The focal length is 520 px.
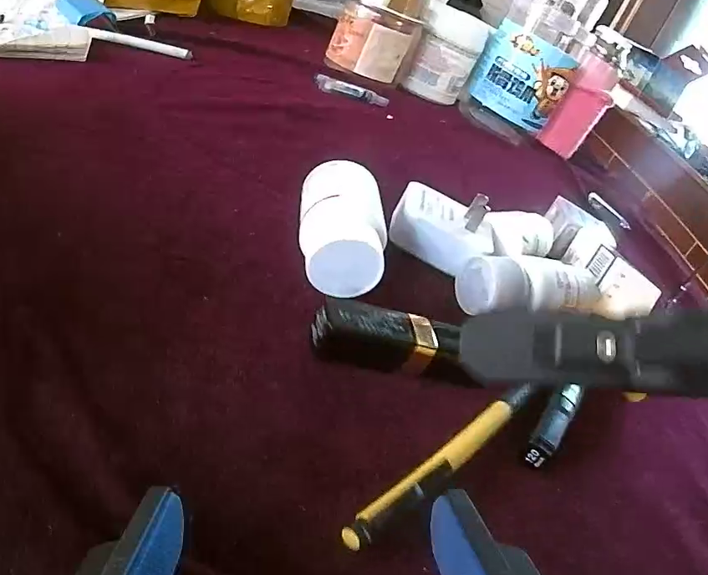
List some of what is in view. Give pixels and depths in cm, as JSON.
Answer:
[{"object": "small dark marker", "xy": [549, 426], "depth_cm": 18.7}, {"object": "black tube", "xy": [386, 335], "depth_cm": 16.7}, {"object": "maroon cloth", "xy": [81, 254], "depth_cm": 16.7}, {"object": "yellow pen", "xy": [431, 469], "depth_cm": 14.7}]

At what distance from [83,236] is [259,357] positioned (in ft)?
0.275

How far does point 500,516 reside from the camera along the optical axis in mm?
156

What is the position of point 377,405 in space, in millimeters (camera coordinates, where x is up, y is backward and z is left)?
(-40, -172, -8)

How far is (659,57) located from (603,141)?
309 millimetres

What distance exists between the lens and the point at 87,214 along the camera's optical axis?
0.608 feet

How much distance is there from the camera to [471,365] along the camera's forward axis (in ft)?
0.456

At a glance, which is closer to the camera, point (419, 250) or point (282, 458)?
point (282, 458)

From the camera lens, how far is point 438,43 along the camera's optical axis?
492 millimetres

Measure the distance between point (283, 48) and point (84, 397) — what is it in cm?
44.7

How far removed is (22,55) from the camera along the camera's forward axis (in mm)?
278

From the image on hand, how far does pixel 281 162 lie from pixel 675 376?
0.233 m

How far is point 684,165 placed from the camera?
1018mm

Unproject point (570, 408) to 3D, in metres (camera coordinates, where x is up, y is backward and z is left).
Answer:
(-0.048, -0.199, -0.092)

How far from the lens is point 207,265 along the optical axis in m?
0.191

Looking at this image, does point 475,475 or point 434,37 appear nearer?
point 475,475

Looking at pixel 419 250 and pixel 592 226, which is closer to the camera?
pixel 419 250

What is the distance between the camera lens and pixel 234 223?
0.718ft
